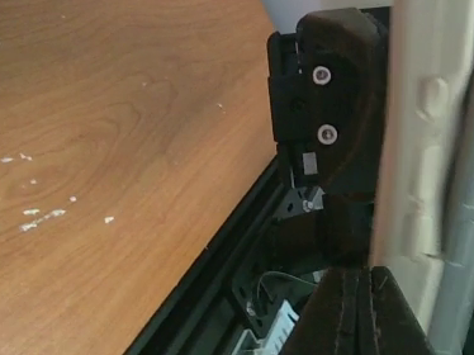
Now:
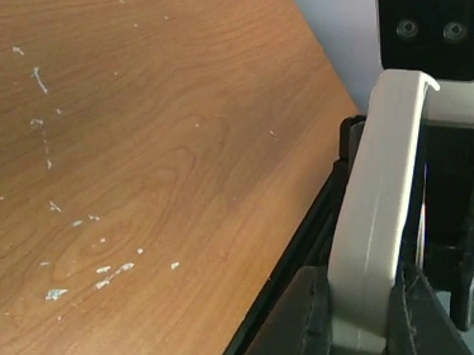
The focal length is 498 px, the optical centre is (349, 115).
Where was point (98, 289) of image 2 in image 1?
[23, 231]
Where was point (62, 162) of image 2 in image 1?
out of view
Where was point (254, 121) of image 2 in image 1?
[203, 90]
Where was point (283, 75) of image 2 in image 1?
[236, 52]
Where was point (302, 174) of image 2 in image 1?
[247, 151]
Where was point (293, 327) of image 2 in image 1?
on the gripper
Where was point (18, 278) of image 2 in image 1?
out of view
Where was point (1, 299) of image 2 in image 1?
out of view
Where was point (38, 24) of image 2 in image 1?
out of view
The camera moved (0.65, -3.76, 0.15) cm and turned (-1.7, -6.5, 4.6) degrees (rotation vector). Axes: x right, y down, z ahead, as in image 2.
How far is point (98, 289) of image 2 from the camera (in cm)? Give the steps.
In image 1: (23, 231)
Lens distortion: too large to triangulate
Depth by eye ≈ 32.1 cm
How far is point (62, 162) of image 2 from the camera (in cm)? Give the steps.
In image 1: out of view, so can't triangulate
Depth by eye ≈ 33.3 cm
